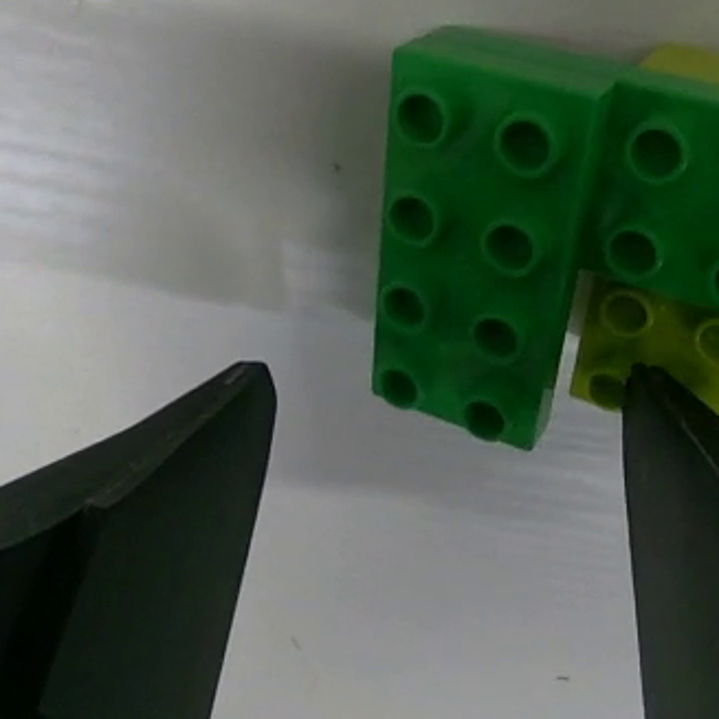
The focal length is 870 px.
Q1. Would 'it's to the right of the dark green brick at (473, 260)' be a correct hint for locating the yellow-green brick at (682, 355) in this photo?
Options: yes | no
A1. yes

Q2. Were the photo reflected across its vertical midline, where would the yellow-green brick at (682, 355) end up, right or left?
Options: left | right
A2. left

